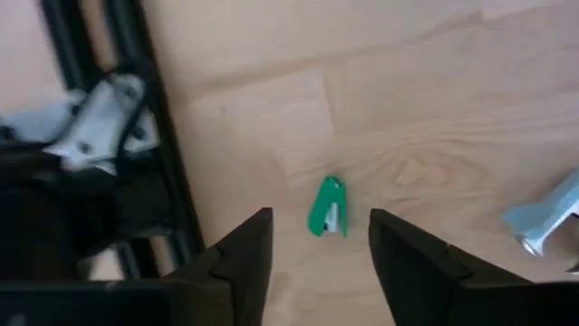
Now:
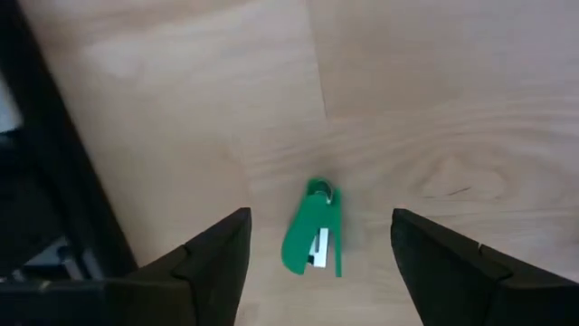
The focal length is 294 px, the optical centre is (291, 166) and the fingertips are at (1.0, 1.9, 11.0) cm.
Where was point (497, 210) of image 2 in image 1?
[445, 192]
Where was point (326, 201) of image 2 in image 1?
[335, 187]
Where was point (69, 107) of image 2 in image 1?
[177, 136]
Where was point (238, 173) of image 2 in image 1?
[280, 176]
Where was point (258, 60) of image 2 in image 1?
[294, 106]
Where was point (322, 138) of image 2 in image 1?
[333, 150]
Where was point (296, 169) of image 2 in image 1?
[317, 171]
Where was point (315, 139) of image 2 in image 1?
[328, 150]
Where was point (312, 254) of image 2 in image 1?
[327, 222]
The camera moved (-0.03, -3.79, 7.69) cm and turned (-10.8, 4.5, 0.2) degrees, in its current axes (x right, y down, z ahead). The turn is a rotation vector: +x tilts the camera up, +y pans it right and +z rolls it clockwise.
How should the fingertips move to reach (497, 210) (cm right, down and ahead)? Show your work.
Match in image 1: (445, 192)
Lens distortion: small
Without the rotation = (445, 192) rotated by (10.8, -4.5, -0.2) degrees = (417, 136)
Disparity in x = 417 - 497 = -80 px
Pixels from centre = 417 - 291 = 126 px
Depth = (focal length * move right - pixels from centre * move ahead) / disparity = (294 * (-0.03) - 126 * 7.69) / (-80) = (-8.82 - 968.94) / (-80) = -977.76 / (-80) = 12.2 cm
Right of the camera = (x - centre x) * depth / focal length = (497 - 291) * 12.2 / 294 = 8.5 cm
Down from the camera = (y - centre y) * depth / focal length = (210 - 166) * 12.2 / 294 = 1.8 cm
From the fingertips = (right, down, depth) - fingertips = (8.5, 1.8, 12.2) - (1.0, 1.9, 11.0) = (7.5, -0.1, 1.2) cm
Would the fingertips close on that exact spot? no
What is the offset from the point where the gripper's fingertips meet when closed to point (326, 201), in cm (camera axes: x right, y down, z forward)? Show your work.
Match in image 1: (335, 187)
Lens distortion: small
Without the rotation = (335, 187) rotated by (10.8, -4.5, -0.2) degrees = (312, 131)
Disparity in y = 131 - 201 = -70 px
Pixels from centre = 131 - 166 = -35 px
Depth = (focal length * move down - pixels from centre * move ahead) / disparity = (294 * (-3.79) - (-35) * 7.69) / (-70) = (-1114.26 - (-269.15)) / (-70) = -845.11 / (-70) = 12.1 cm
Right of the camera = (x - centre x) * depth / focal length = (326 - 291) * 12.1 / 294 = 1.4 cm
Down from the camera = (y - centre y) * depth / focal length = (201 - 166) * 12.1 / 294 = 1.4 cm
From the fingertips = (right, down, depth) - fingertips = (1.4, 1.4, 12.1) - (1.0, 1.9, 11.0) = (0.4, -0.5, 1.1) cm
Would the fingertips close on that exact spot? maybe
